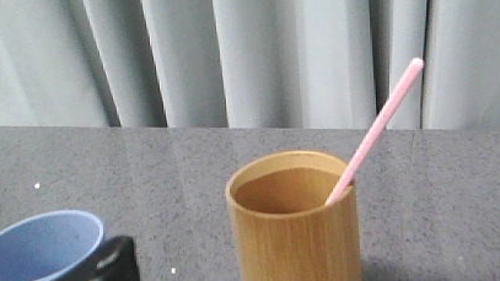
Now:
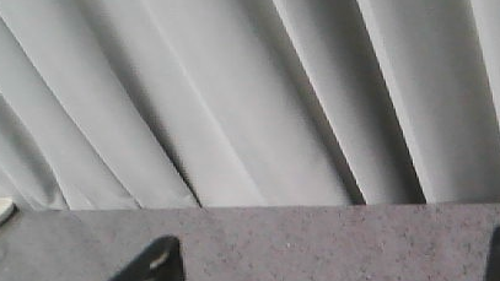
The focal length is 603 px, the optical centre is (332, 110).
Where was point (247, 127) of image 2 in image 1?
[29, 52]
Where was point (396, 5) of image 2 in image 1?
out of view
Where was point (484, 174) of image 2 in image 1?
[211, 104]
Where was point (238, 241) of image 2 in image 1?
[10, 144]
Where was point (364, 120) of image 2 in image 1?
[126, 56]
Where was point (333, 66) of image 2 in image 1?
[106, 10]
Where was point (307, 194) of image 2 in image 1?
[75, 113]
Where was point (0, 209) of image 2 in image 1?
out of view
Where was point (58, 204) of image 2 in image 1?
out of view
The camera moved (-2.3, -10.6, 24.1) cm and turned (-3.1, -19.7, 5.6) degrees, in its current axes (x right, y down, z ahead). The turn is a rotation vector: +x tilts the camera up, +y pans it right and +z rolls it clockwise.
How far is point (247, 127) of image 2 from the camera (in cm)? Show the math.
Same point in image 1: (29, 52)
Lens distortion: small
Corrected for the turn = (29, 52) rotated by (3.1, 19.7, -5.6) degrees = (252, 44)
Disparity in y = 44 - 127 = -83 px
Pixels from centre = 44 - 110 = -66 px
Depth = (focal length · move down - pixels from centre · move ahead) / disparity = (603 · (-10.6) - (-66) · 24.1) / (-83) = (-6391.8 - (-1590.6)) / (-83) = -4801.2 / (-83) = 57.8 cm
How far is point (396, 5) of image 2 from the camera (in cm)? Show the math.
Same point in image 1: out of view, so can't triangulate
Depth by eye ≈ 46.8 cm
